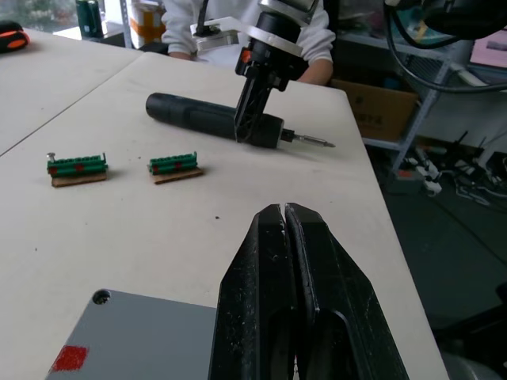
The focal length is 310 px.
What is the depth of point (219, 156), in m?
0.348
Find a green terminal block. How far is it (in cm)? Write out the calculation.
Pixel: (182, 162)
Edge pixels: (149, 167), (196, 160)
Span in the image = sqrt((196 - 149)^2 + (167 - 160)^2) = 48 px
Physical span: about 4.6 cm
Depth = focal length * physical span / span in the image = 310 * 4.6 / 48 = 29.7 cm
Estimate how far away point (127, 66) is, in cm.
49.5
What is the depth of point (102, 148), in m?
0.328
